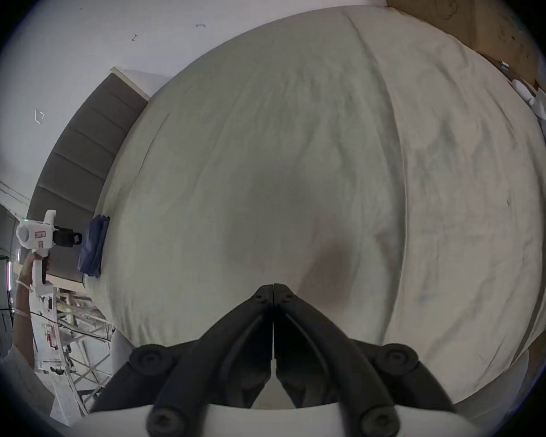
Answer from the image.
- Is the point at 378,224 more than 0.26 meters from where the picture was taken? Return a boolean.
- False
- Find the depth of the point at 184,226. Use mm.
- ~203 millimeters.
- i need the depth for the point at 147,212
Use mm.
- ~256 millimeters.
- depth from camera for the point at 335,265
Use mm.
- ~125 millimeters.
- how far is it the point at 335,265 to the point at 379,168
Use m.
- ~0.091 meters.
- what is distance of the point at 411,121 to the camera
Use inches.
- ~5.0 inches.
